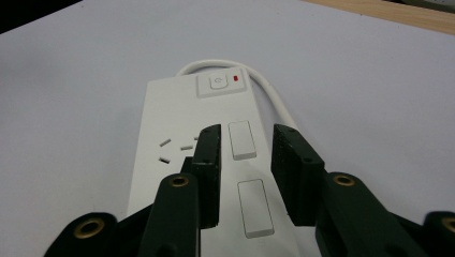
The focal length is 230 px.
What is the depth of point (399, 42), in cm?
23.2
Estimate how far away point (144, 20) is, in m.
0.324
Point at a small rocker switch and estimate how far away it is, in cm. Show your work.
Location: (241, 140)
Edge pixels: (231, 141), (252, 138)
Size in the image = √((252 - 231)² + (141 - 138)²) = 21 px
Physical size ≈ 1.3 cm
Distance = focal length × physical size / size in the image = 230 × 1.3 / 21 = 14.2 cm
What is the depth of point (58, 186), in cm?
16.8
